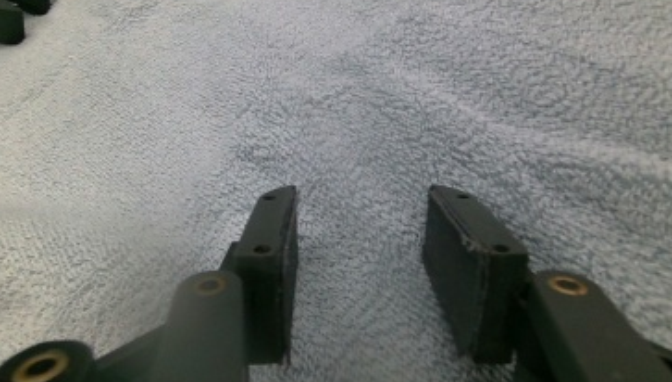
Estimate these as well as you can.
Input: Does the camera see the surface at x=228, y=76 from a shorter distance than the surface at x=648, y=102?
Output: No.
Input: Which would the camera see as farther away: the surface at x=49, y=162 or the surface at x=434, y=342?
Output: The surface at x=49, y=162.
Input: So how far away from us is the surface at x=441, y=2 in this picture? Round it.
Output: Approx. 17 cm.
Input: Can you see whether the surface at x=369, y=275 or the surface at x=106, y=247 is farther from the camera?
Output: The surface at x=106, y=247.
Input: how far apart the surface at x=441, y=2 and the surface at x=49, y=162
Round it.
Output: Approx. 18 cm.
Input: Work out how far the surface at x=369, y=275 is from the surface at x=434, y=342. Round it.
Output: Approx. 2 cm.
